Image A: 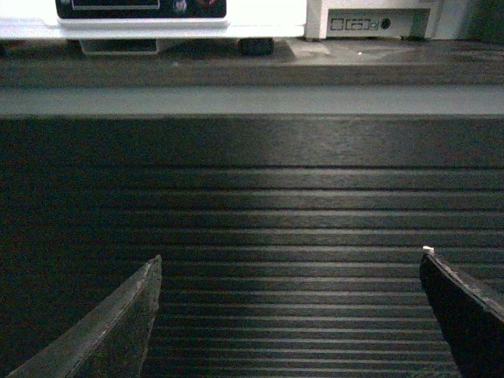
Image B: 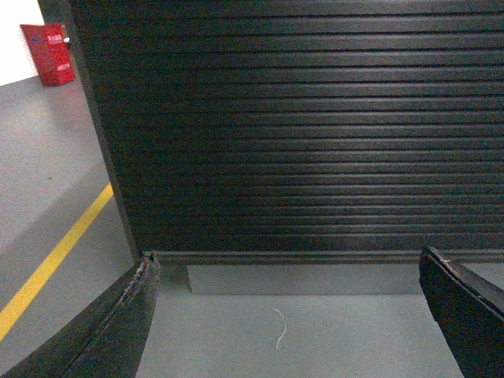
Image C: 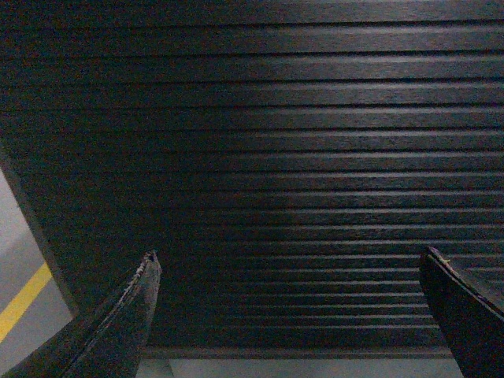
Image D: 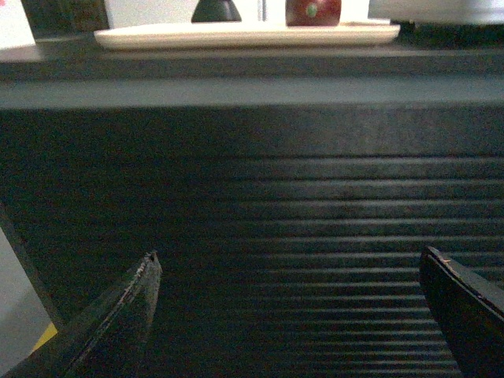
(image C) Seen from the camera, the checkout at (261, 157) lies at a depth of 311mm.
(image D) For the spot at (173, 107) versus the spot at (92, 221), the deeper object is the spot at (92, 221).
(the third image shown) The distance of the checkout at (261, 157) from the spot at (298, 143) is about 38mm.
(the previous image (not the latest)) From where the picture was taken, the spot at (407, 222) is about 348mm away.
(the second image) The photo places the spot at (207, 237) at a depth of 643mm.
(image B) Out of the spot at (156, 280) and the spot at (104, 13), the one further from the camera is the spot at (104, 13).
